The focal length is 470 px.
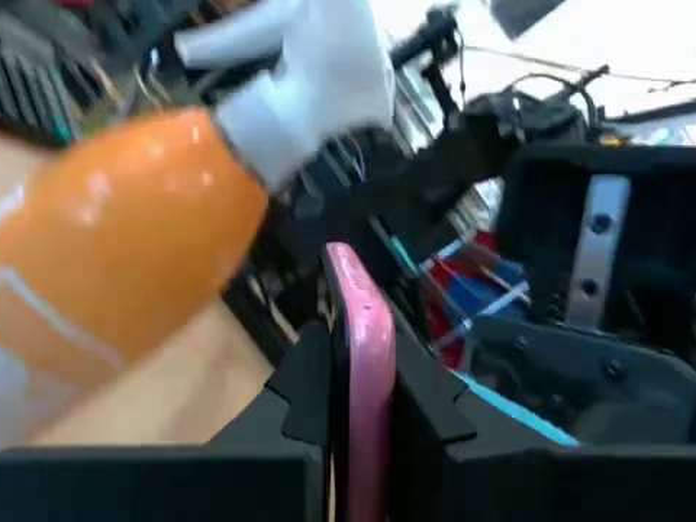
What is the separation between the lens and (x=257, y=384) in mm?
617

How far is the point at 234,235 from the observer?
16.6cm

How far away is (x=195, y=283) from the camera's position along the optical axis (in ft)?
0.53

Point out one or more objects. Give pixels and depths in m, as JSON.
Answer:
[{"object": "thin pink-edged slab", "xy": [360, 348], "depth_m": 0.077}]

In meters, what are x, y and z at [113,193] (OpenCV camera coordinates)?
(-0.073, -0.021, 0.140)

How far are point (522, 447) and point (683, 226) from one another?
113mm

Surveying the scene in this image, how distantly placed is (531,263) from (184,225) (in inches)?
4.41

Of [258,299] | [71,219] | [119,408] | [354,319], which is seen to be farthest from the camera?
[258,299]

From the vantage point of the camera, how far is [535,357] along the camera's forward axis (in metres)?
0.14

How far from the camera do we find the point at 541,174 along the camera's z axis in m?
0.15

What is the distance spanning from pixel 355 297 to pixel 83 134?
561mm

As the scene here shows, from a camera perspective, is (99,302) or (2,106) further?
(2,106)

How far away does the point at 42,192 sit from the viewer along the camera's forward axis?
142 mm

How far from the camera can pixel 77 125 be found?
1.713 ft

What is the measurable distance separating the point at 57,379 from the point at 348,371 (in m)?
0.13

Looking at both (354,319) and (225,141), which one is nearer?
(354,319)

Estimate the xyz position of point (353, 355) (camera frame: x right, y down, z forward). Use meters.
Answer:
(0.001, 0.015, 0.077)

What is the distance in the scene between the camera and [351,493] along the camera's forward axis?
7.8cm
